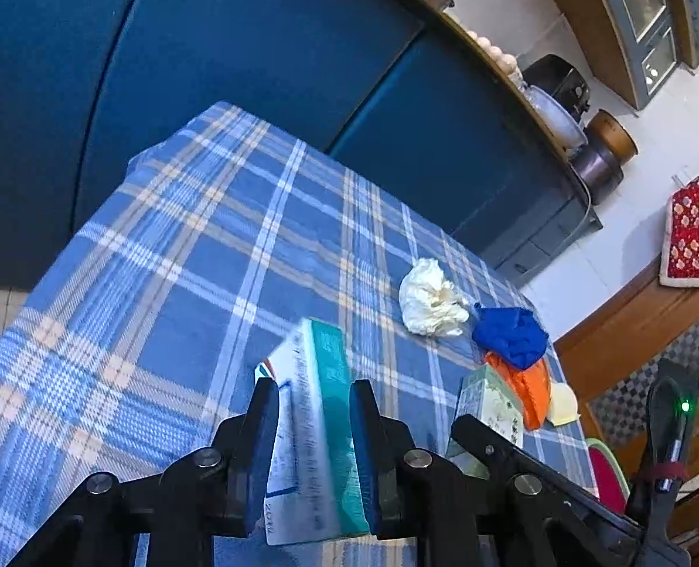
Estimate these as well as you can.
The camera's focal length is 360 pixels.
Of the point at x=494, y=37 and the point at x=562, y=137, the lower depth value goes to the point at x=562, y=137.
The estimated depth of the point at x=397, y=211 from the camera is 42.8 centimetres.
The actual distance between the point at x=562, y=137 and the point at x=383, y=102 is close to 56.8 centimetres.
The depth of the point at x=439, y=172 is 72.2 centimetres.
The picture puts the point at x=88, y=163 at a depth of 41.1 centimetres.
